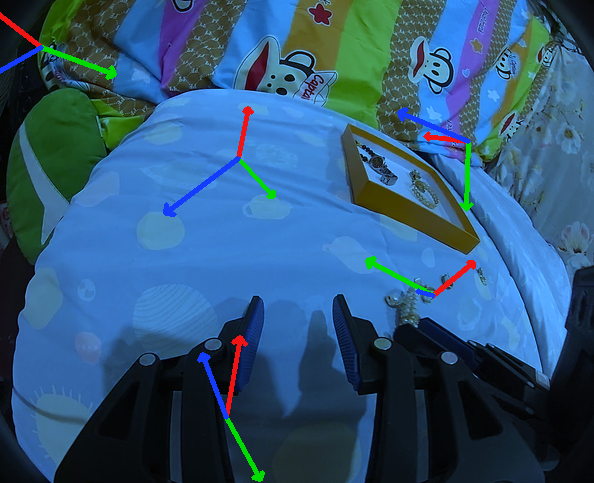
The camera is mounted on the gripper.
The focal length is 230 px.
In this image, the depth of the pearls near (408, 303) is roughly 0.163 m.
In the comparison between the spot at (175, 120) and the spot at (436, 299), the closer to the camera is the spot at (436, 299).
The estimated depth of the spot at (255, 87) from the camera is 0.391 m.
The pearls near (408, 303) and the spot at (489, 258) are 0.312 m apart.
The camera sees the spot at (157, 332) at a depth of 0.098 m.
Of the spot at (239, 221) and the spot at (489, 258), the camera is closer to the spot at (239, 221).
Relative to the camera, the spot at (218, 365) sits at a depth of 0.070 m.
